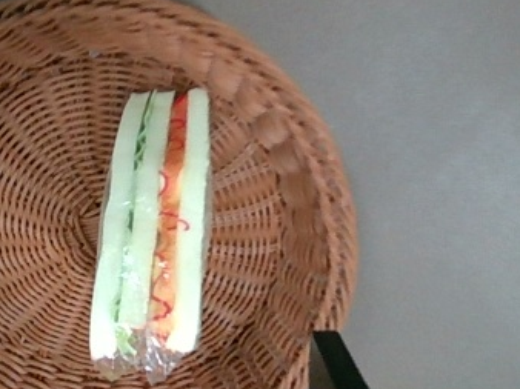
Which side of centre, right or left, is the only one the sandwich is present in?

left

After a horizontal flip (left swapped with right), which half of the image would the sandwich be in, left or right?

right

